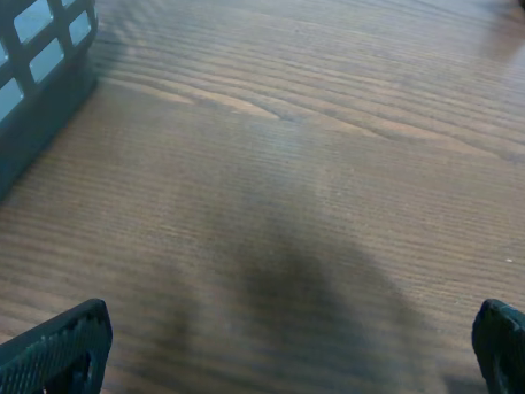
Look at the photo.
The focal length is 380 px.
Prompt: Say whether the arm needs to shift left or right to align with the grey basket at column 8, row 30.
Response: Left

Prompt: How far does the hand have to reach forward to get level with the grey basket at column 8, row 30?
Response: 10.1 centimeters

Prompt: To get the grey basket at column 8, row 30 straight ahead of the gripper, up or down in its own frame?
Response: Up

